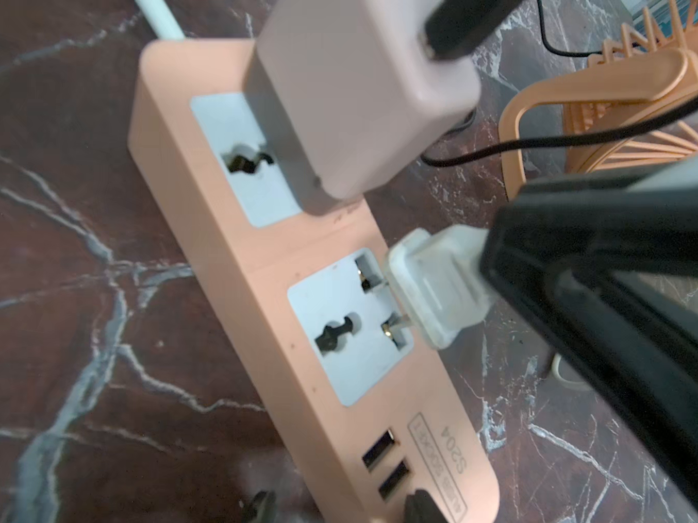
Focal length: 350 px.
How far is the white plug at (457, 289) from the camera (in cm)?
8.3
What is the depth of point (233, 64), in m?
0.091
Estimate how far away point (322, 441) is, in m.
0.090
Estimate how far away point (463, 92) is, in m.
0.067
